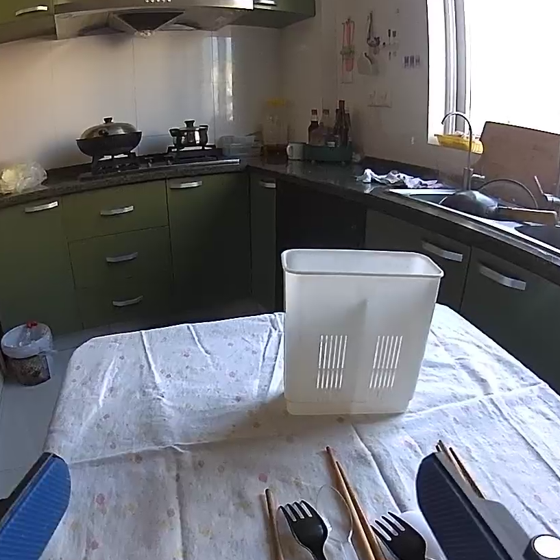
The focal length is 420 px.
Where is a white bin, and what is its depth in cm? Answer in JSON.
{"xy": [358, 317], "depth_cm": 36.2}
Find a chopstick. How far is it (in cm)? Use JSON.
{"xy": [278, 556], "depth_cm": 28.0}
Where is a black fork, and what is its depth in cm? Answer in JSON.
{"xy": [308, 528], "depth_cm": 29.1}
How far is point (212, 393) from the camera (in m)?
0.465
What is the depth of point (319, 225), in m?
1.423
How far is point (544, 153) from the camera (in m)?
0.987
